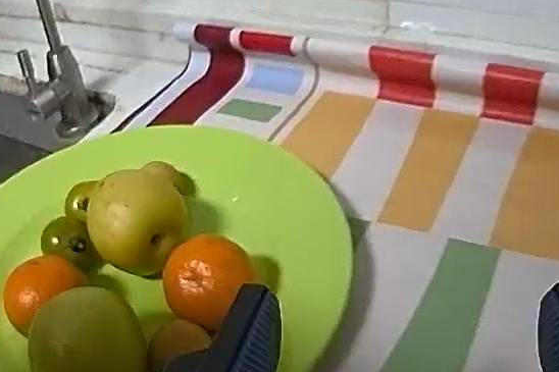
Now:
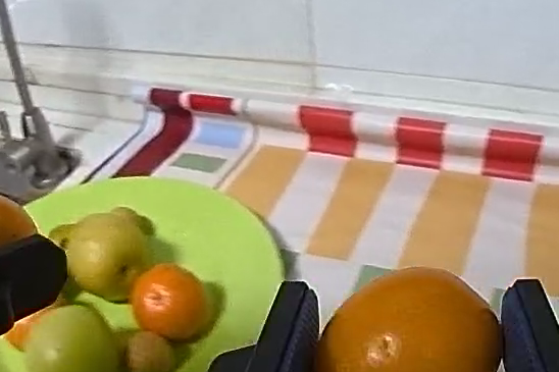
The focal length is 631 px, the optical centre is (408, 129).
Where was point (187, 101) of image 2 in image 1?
[238, 39]
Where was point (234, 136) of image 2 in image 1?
[292, 80]
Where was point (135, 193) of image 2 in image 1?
[174, 144]
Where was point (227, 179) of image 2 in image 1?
[283, 131]
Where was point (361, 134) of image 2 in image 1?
[442, 81]
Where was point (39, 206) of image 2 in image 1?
[62, 158]
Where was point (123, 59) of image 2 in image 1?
out of view
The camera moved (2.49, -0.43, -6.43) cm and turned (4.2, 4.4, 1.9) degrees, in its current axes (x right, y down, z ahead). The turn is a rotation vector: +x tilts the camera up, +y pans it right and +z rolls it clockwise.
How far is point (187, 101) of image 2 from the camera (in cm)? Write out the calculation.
Same point in image 1: (238, 39)
Lens distortion: too large to triangulate
Depth ≈ 47.9 cm
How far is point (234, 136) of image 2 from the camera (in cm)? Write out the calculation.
Same point in image 1: (292, 80)
Lens distortion: small
With the camera's turn undone = (292, 80) rotated by (-4.2, -4.4, -1.9) degrees = (241, 131)
Shift in x = 241 − 234 = 7 px, too small to triangulate
Depth ≈ 49.1 cm
